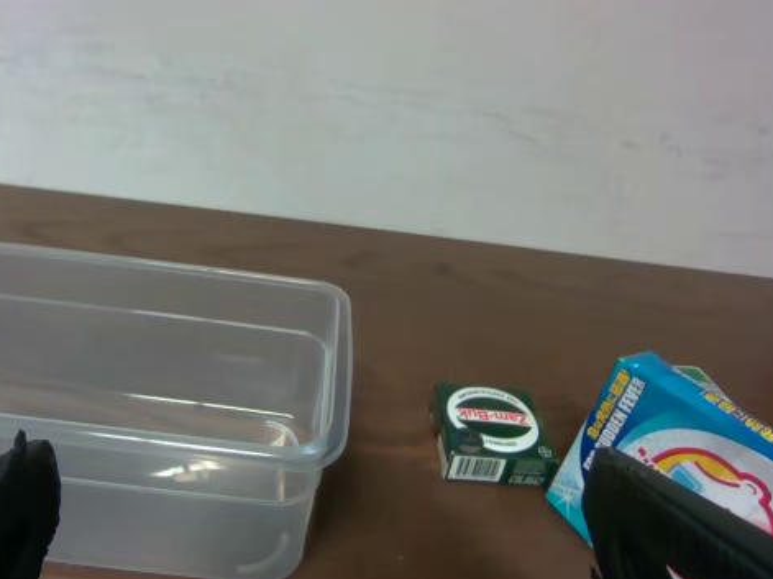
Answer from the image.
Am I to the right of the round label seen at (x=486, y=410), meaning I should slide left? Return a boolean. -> false
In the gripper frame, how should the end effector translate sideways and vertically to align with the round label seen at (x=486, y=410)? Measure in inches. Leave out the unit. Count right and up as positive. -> (4.0, -5.2)
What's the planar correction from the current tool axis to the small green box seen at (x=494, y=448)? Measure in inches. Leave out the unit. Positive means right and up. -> (3.9, -5.4)
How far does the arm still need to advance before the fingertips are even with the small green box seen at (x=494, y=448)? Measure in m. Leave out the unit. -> 0.170
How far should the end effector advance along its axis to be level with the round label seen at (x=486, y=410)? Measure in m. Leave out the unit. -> 0.199
